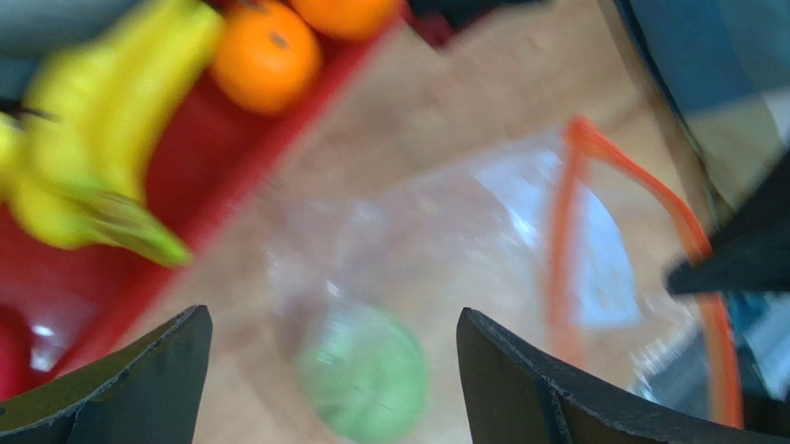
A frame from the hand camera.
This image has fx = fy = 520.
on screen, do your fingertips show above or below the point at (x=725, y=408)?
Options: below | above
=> above
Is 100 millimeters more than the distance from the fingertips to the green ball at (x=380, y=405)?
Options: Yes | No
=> No
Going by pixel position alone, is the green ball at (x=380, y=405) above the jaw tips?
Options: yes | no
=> no
